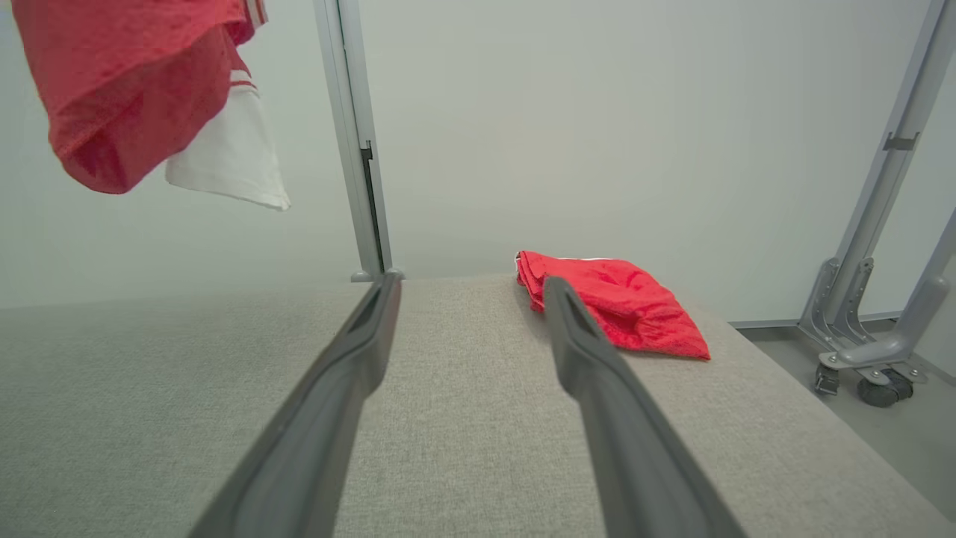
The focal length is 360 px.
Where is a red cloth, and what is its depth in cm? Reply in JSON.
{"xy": [642, 318], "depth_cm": 31.2}
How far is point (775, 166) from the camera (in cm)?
69.6
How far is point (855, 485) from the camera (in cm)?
20.8
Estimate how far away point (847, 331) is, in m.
0.766
